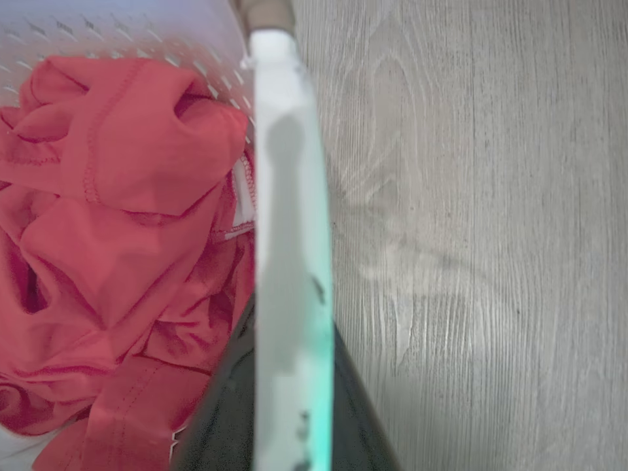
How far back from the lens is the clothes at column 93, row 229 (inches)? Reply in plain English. From the viewpoint of this photo, the clothes at column 93, row 229 is 4.9 inches away.
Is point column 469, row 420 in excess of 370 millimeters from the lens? no
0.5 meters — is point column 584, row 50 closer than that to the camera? yes
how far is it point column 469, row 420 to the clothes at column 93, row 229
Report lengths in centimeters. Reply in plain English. The clothes at column 93, row 229 lies at a distance from point column 469, row 420 of about 29.3 centimeters.
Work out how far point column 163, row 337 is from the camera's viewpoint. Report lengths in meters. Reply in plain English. In this image, the depth of point column 163, row 337 is roughly 0.153 meters.
